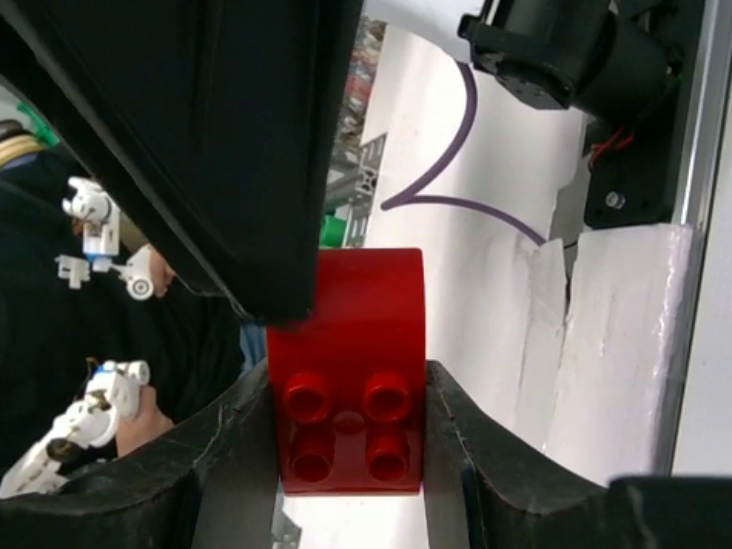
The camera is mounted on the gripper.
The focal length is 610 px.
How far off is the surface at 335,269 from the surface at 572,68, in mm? about 285 millimetres
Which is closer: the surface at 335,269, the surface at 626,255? the surface at 335,269
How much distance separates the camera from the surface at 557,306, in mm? about 462 millimetres
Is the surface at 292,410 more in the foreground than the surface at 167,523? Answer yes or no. no
